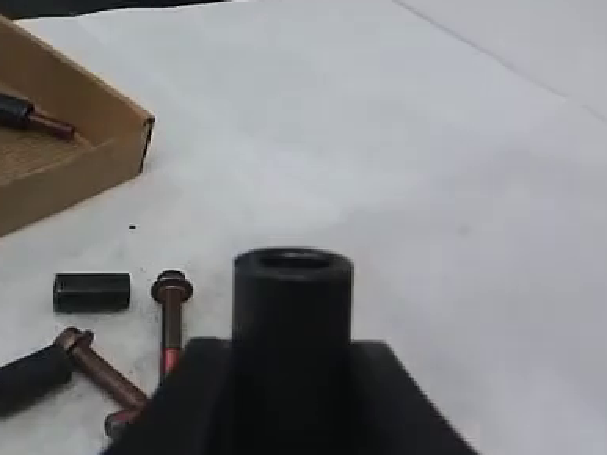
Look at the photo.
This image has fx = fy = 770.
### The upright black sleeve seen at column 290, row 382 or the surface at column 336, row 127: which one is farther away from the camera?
surface at column 336, row 127

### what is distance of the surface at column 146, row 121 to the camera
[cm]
44

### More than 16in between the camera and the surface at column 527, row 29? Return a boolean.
True

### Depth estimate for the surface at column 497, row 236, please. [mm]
508

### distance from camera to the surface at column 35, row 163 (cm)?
44

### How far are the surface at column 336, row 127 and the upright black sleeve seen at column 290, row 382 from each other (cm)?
47

